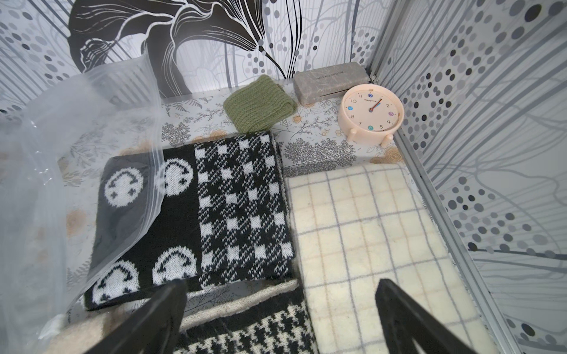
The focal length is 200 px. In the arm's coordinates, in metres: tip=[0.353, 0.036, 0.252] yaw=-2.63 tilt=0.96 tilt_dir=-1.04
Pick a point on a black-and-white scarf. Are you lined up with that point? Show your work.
Black-and-white scarf: pixel (232, 208)
Where the gripper would land if it went straight down: (285, 292)
Offset right in the picture ~ -0.084 m
Offset up in the picture ~ 0.109 m
Picture right, in the arm's axes = (cos(yaw), sin(yaw)) = (cos(-2.63), sin(-2.63)) = (-0.872, -0.490)
Picture up, in the arm's axes = (-sin(yaw), cos(yaw)) = (0.490, -0.872)
Move = offset right * picture right + offset up * picture up = -0.084 * (-0.872, -0.490) + 0.109 * (0.490, -0.872) = (0.127, -0.054) m
Goal = tip + move = (0.353, 0.036) + (0.127, -0.054) = (0.480, -0.018) m
Length of the move = sqrt(0.127**2 + (-0.054)**2) = 0.138 m
Lined up (within 0.02 m)? 0.138 >= 0.02, so no
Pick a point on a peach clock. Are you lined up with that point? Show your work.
Peach clock: pixel (371, 118)
Where the gripper would land if it went straight down: (285, 292)
Offset right in the picture ~ 0.174 m
Offset up in the picture ~ 0.290 m
Picture right, in the arm's axes = (cos(yaw), sin(yaw)) = (cos(-2.63), sin(-2.63)) = (-0.872, -0.490)
Picture up, in the arm's axes = (-sin(yaw), cos(yaw)) = (0.490, -0.872)
Move = offset right * picture right + offset up * picture up = 0.174 * (-0.872, -0.490) + 0.290 * (0.490, -0.872) = (-0.010, -0.338) m
Goal = tip + move = (0.353, 0.036) + (-0.010, -0.338) = (0.343, -0.302) m
Length of the move = sqrt((-0.010)**2 + (-0.338)**2) = 0.338 m
Lined up (within 0.02 m)? 0.338 >= 0.02, so no
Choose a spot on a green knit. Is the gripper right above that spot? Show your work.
Green knit: pixel (261, 103)
Where the gripper would land if it went straight down: (285, 292)
Offset right in the picture ~ -0.048 m
Offset up in the picture ~ 0.310 m
Picture right, in the arm's axes = (cos(yaw), sin(yaw)) = (cos(-2.63), sin(-2.63)) = (-0.872, -0.490)
Picture up, in the arm's axes = (-sin(yaw), cos(yaw)) = (0.490, -0.872)
Move = offset right * picture right + offset up * picture up = -0.048 * (-0.872, -0.490) + 0.310 * (0.490, -0.872) = (0.194, -0.247) m
Goal = tip + move = (0.353, 0.036) + (0.194, -0.247) = (0.547, -0.211) m
Length of the move = sqrt(0.194**2 + (-0.247)**2) = 0.314 m
Lined up (within 0.02 m)? 0.314 >= 0.02, so no
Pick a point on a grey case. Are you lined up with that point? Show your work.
Grey case: pixel (329, 81)
Where the gripper would land if it went straight down: (285, 292)
Offset right in the picture ~ 0.099 m
Offset up in the picture ~ 0.383 m
Picture right, in the arm's axes = (cos(yaw), sin(yaw)) = (cos(-2.63), sin(-2.63)) = (-0.872, -0.490)
Picture up, in the arm's axes = (-sin(yaw), cos(yaw)) = (0.490, -0.872)
Move = offset right * picture right + offset up * picture up = 0.099 * (-0.872, -0.490) + 0.383 * (0.490, -0.872) = (0.101, -0.382) m
Goal = tip + move = (0.353, 0.036) + (0.101, -0.382) = (0.454, -0.346) m
Length of the move = sqrt(0.101**2 + (-0.382)**2) = 0.395 m
Lined up (within 0.02 m)? 0.395 >= 0.02, so no
